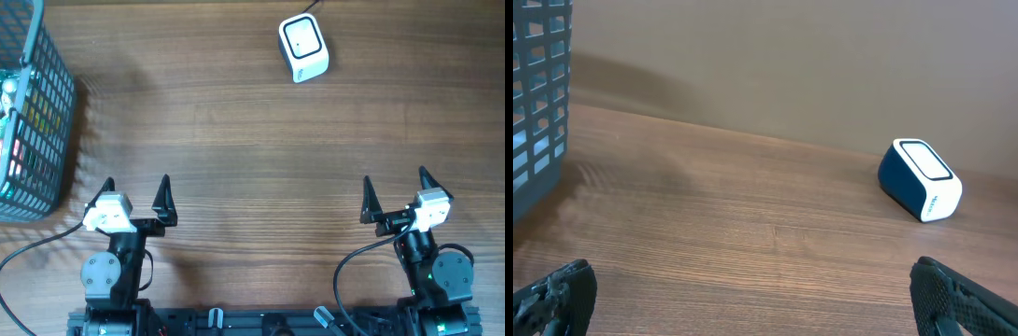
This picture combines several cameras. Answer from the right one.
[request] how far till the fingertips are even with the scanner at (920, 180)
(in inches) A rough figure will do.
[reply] Around 13 in to go.
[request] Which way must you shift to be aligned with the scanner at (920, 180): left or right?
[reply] It's right for the scanner at (920, 180).
